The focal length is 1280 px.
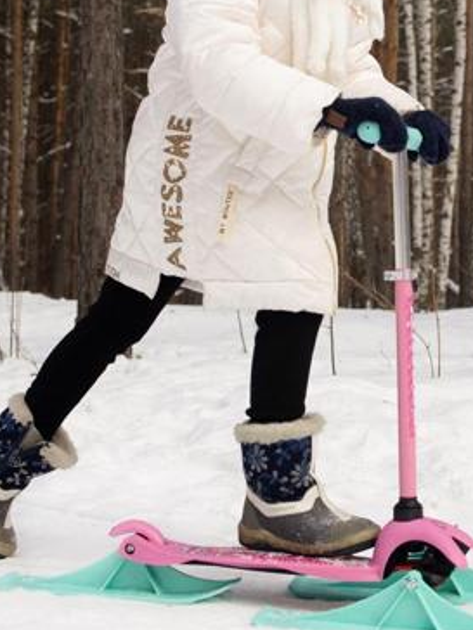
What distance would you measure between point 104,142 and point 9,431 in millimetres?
4644

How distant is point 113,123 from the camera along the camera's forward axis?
314 inches

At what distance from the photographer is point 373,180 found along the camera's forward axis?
14.3m

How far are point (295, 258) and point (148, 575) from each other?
2.89 feet

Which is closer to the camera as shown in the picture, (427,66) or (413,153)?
(413,153)

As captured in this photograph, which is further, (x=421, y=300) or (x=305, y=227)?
(x=421, y=300)

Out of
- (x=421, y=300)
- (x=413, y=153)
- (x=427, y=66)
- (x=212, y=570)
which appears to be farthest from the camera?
(x=427, y=66)

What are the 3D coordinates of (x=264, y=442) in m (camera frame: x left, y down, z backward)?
(-0.07, 0.32, -3.28)

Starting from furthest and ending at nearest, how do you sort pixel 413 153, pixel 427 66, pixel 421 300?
pixel 427 66, pixel 421 300, pixel 413 153

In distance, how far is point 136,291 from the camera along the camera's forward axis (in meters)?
3.35

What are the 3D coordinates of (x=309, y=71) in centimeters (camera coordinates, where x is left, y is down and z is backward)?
(-18, -61, -318)

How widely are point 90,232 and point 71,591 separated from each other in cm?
469

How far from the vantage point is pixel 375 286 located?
13.4 meters

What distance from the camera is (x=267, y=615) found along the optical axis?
9.72 ft

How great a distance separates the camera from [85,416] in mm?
5918

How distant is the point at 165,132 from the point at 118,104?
191 inches

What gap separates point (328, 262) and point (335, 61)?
512mm

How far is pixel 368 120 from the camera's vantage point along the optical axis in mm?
2858

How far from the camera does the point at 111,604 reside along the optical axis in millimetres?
3094

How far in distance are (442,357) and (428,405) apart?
6.21 feet

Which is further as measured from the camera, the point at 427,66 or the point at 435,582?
the point at 427,66

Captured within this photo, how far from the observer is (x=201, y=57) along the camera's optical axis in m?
3.00

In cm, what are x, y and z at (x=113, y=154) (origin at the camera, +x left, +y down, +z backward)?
(76, -99, -791)
